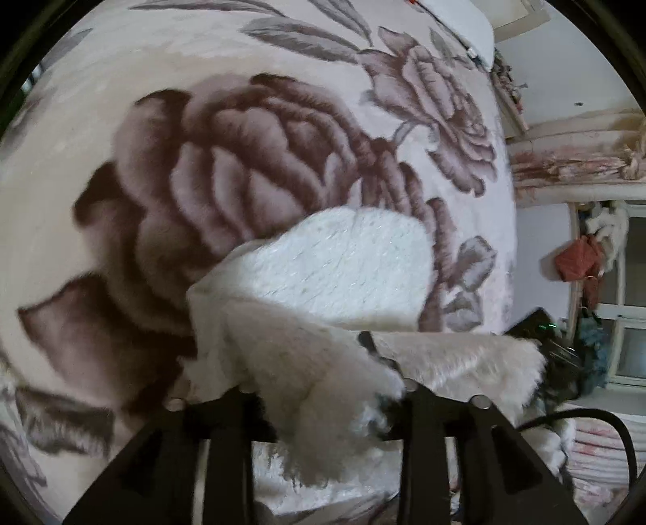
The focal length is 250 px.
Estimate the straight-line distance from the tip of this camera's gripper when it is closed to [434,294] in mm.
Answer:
264

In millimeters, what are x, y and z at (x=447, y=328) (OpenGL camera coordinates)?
(198, -86, -365)

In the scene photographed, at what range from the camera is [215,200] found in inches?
7.25

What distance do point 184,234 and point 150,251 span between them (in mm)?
32

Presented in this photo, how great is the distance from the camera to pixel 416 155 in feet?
1.06

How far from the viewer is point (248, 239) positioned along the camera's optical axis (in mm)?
201

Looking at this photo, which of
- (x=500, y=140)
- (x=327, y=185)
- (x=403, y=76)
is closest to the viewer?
(x=327, y=185)

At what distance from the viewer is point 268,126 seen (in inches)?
8.06

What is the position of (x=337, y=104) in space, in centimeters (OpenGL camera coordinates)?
(1.3, 20.8, -24.8)

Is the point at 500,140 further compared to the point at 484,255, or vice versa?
the point at 500,140

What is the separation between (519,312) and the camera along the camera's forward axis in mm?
1146

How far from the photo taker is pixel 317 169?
237 mm

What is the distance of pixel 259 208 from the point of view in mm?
206

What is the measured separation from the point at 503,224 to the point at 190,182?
2.181 ft

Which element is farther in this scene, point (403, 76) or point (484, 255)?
point (484, 255)

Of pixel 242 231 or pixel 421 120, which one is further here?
pixel 421 120

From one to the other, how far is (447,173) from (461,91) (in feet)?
1.14

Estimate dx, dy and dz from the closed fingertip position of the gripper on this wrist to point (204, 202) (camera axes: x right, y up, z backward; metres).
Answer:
(-0.100, 0.095, -0.049)

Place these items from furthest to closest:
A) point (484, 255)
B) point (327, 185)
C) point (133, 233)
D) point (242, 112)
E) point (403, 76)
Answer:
point (484, 255) > point (403, 76) > point (327, 185) > point (242, 112) > point (133, 233)

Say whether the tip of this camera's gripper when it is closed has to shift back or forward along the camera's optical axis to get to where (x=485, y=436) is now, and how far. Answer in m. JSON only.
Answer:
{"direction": "back", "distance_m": 0.079}

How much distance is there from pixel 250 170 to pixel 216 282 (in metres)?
0.10

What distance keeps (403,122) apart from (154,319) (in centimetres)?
39.7

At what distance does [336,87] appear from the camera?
24.8 cm

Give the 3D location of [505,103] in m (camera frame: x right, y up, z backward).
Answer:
(0.956, 0.918, -0.813)

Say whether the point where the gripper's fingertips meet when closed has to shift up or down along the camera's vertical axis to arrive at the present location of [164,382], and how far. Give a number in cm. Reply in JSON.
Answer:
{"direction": "down", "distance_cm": 5.4}

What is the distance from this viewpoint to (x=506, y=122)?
37.16 inches

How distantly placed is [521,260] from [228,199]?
1.62m
